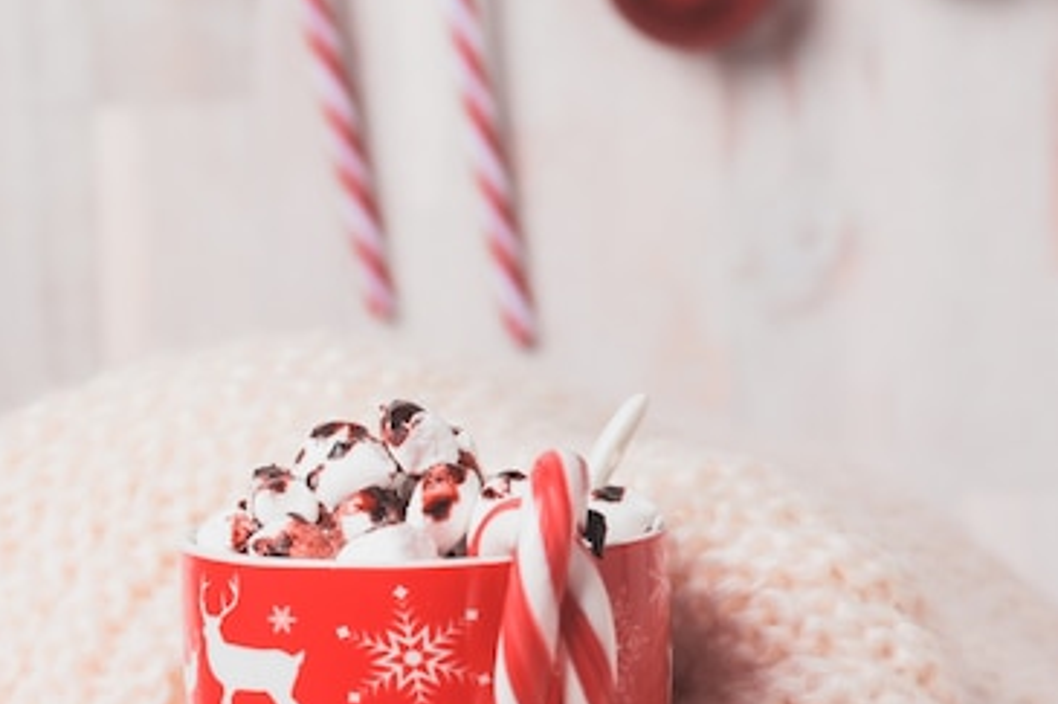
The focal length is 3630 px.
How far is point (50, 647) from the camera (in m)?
0.623
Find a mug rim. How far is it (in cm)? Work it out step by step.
Position in the image: (384, 569)
Opposite edges: (186, 557), (662, 534)
Size in the image = √((662 - 186)² + (557 - 534)²) = 477 px
Physical size ≈ 7.4 cm
Depth = focal length · physical size / size in the image = 3630 · 7.4 / 477 = 56.3 cm
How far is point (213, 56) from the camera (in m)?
1.153
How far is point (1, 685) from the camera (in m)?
0.624
